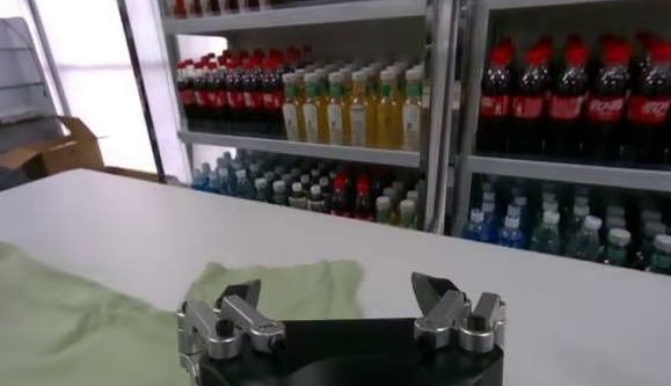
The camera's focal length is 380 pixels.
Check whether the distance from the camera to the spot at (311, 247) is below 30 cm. no
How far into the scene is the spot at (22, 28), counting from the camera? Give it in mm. 2462 mm
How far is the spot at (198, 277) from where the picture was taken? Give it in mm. 393 mm
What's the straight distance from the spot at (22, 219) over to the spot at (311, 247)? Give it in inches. 18.8 in
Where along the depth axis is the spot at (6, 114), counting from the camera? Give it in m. 2.579 m
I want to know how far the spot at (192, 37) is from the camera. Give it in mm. 1976 mm
